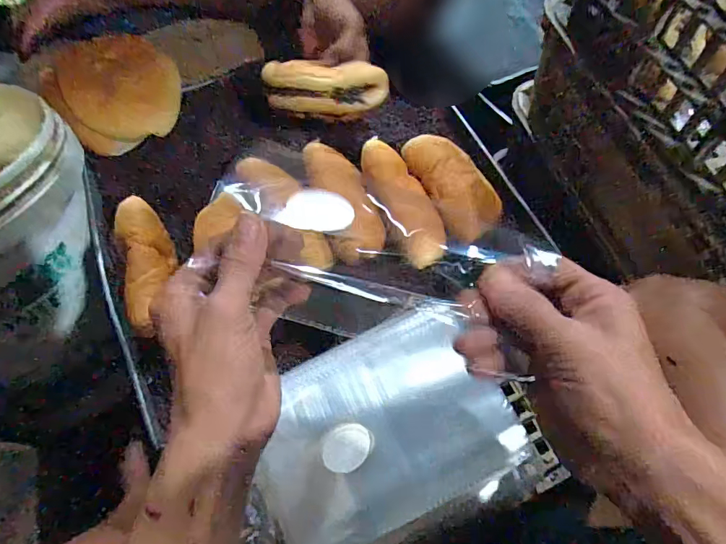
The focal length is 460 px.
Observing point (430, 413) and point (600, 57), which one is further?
point (600, 57)

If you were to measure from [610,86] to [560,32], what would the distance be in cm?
8.5

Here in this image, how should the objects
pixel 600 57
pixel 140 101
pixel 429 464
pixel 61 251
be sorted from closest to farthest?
pixel 429 464 < pixel 600 57 < pixel 61 251 < pixel 140 101

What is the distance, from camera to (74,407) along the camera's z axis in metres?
0.54

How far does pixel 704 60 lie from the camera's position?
35.3 cm

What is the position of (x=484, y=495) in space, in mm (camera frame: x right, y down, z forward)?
(98, 181, 374)

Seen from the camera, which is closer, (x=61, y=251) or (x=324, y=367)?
(x=324, y=367)

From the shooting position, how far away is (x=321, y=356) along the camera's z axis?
42.9 cm

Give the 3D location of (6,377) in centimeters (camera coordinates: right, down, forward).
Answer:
(-34.9, 10.4, 45.3)

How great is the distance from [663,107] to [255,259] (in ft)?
1.24

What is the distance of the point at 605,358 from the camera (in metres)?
0.22

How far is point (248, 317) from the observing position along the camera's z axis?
0.24 m

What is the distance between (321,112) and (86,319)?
364 millimetres

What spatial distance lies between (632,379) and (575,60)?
39.0 cm

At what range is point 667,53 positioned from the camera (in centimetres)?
38.0

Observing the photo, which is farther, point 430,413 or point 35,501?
point 35,501

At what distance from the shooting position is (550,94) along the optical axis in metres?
0.53

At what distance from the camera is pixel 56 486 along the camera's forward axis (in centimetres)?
51.0

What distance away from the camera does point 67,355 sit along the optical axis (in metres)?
0.52

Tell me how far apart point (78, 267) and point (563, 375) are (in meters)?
0.52

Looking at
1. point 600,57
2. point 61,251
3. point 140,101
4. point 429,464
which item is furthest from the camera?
point 140,101

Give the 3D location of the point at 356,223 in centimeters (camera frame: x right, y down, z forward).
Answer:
(-0.7, -5.2, 49.4)

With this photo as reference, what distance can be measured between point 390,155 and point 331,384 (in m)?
0.25
